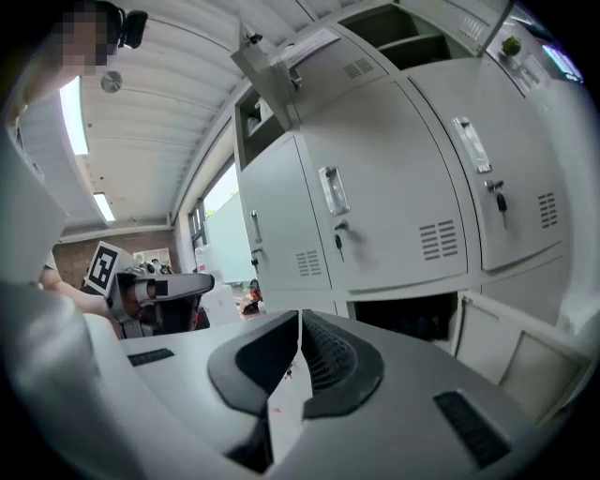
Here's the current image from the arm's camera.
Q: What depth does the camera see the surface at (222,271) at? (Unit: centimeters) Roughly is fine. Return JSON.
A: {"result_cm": 144}
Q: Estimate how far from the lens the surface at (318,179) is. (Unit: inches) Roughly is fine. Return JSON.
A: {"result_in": 13}
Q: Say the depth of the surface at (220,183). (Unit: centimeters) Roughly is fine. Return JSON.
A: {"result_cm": 223}
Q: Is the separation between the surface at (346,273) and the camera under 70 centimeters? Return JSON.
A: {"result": true}
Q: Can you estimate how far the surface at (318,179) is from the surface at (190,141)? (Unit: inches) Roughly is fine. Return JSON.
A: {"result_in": 96}
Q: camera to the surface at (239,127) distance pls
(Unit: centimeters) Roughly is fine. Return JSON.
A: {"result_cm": 52}
